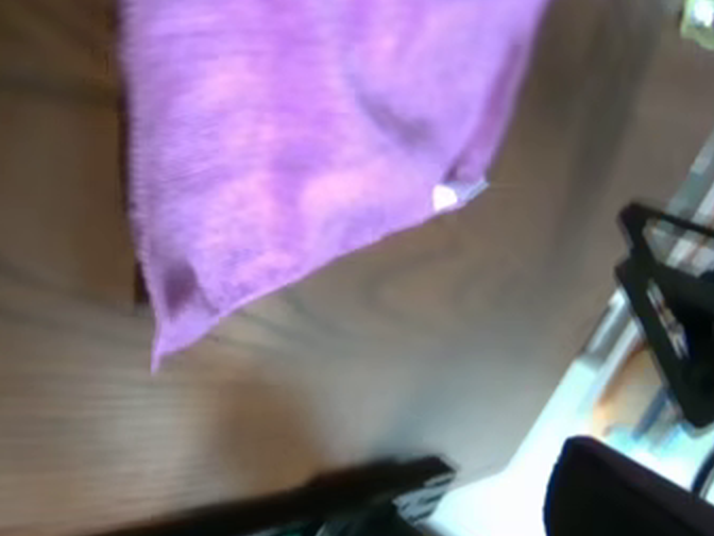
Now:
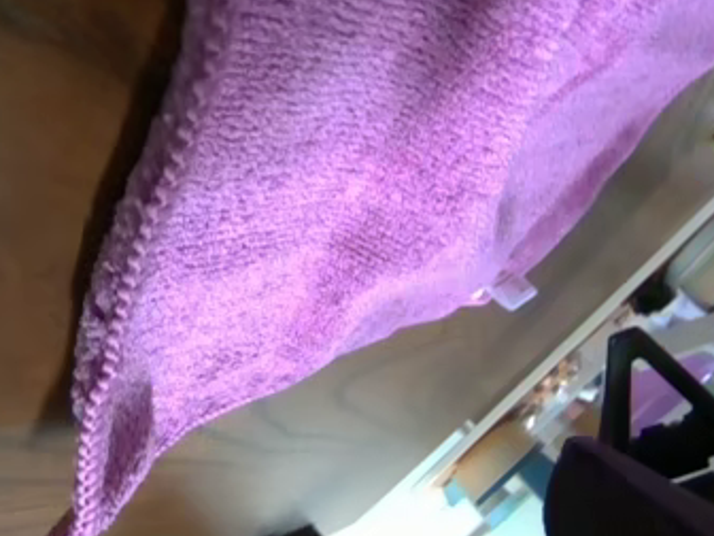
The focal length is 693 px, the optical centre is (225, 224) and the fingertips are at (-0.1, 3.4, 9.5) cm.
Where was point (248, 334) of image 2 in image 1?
[247, 236]
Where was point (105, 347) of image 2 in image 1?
[141, 241]
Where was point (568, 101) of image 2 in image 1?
[420, 44]
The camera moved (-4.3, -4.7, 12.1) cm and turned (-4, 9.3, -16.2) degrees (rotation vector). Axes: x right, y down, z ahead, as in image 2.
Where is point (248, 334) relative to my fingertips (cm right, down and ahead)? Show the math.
Match in image 1: (247, 236)
Lens distortion: small
Without the rotation = (247, 236) rotated by (4, -9.3, 16.2) degrees = (138, 178)
Disparity in y = 178 − 334 = -156 px
Pixels from centre = 178 − 224 = -46 px
Depth = (focal length × move down − pixels from centre × move ahead) ÷ disparity = (693 × (-4.7) − (-46) × 12.1) ÷ (-156) = (-3257.1 − (-556.6)) ÷ (-156) = -2700.5 ÷ (-156) = 17.3 cm
Right of the camera = (x − centre x) × depth ÷ focal length = (248 − 225) × 17.3 ÷ 693 = 0.6 cm
Down from the camera = (y − centre y) × depth ÷ focal length = (334 − 224) × 17.3 ÷ 693 = 2.7 cm
From the fingertips = (right, down, depth) − fingertips = (0.6, 2.7, 17.3) − (-0.1, 3.4, 9.5) = (0.7, -0.7, 7.8) cm
Between the fingers? no
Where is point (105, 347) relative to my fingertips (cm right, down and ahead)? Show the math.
Match in image 1: (141, 241)
Lens distortion: small
Without the rotation = (141, 241) rotated by (4, -9.3, 16.2) degrees = (30, 152)
Disparity in y = 152 − 347 = -195 px
Pixels from centre = 152 − 224 = -72 px
Depth = (focal length × move down − pixels from centre × move ahead) ÷ disparity = (693 × (-4.7) − (-72) × 12.1) ÷ (-195) = (-3257.1 − (-871.2)) ÷ (-195) = -2385.9 ÷ (-195) = 12.2 cm
Right of the camera = (x − centre x) × depth ÷ focal length = (105 − 225) × 12.2 ÷ 693 = -2.1 cm
Down from the camera = (y − centre y) × depth ÷ focal length = (347 − 224) × 12.2 ÷ 693 = 2.2 cm
From the fingertips = (right, down, depth) − fingertips = (-2.1, 2.2, 12.2) − (-0.1, 3.4, 9.5) = (-2.0, -1.2, 2.7) cm
Between the fingers? no
